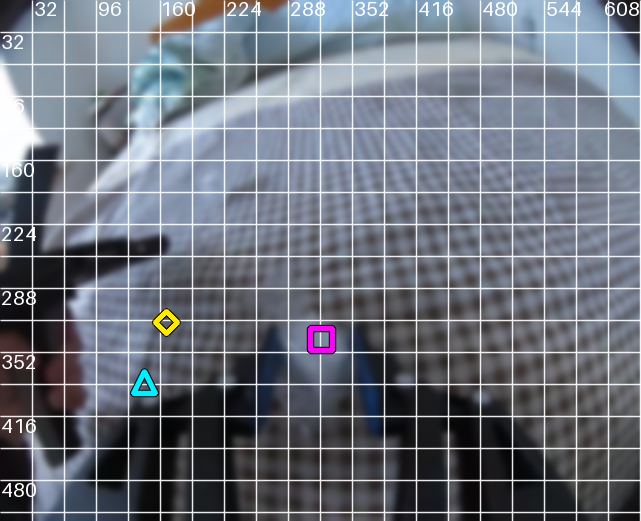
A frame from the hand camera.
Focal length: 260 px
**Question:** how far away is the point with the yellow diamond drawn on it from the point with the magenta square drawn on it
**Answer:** 12.2 centimetres

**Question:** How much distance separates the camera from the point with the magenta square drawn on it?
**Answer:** Roughly 10.9 centimetres.

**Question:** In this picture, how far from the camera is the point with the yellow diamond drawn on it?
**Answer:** Approximately 15.7 centimetres.

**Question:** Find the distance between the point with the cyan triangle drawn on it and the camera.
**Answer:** 12.9 centimetres.

